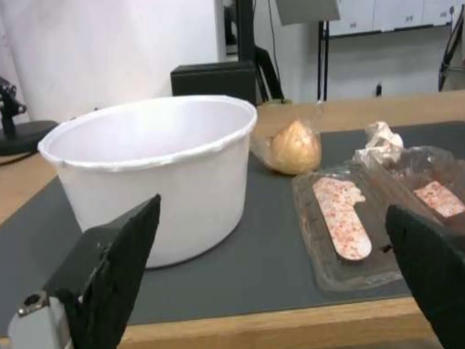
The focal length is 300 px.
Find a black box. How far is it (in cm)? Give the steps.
Position in the image: (216, 78)
Edge pixels: (171, 83), (255, 83)
Span in the image = 255 - 171 = 84 px
Actual span ≈ 19.7 cm
Depth = focal length × actual span / span in the image = 300 × 19.7 / 84 = 70.4 cm
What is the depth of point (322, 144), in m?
0.549
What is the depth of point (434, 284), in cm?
9.7
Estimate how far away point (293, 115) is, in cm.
75.3
